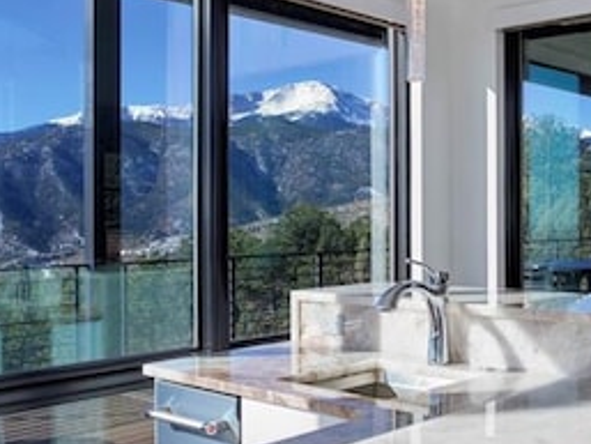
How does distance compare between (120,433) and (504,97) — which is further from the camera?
(504,97)

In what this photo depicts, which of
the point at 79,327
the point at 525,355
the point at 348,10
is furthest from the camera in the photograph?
the point at 348,10

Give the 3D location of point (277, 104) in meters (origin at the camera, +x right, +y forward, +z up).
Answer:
(-0.07, 3.84, 0.52)

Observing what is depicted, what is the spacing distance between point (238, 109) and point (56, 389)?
1.35 meters

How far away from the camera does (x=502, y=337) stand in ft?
7.36

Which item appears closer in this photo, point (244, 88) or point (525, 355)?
point (525, 355)

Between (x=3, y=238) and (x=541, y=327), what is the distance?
5.96 feet

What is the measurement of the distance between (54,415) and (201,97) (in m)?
1.34

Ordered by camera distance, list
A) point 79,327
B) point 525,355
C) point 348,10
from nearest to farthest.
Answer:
point 525,355 → point 79,327 → point 348,10

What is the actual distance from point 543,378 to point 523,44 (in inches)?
108

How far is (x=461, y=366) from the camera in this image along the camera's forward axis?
2311 mm

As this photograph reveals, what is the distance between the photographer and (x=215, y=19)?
141 inches

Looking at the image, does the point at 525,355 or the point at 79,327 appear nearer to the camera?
the point at 525,355

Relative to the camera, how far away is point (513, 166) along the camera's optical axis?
14.3 ft

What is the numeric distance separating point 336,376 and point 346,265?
5.54ft

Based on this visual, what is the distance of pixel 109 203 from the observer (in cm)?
326

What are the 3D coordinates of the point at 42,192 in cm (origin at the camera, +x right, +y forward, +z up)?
(-85, 309, 10)

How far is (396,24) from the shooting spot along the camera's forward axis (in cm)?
422

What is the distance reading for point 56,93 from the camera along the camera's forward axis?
3.13 metres

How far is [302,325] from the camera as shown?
277cm

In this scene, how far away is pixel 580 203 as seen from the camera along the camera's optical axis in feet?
13.5

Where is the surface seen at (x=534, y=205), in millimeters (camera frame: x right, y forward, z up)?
(1256, 4322, 86)

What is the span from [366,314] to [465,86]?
88.2 inches
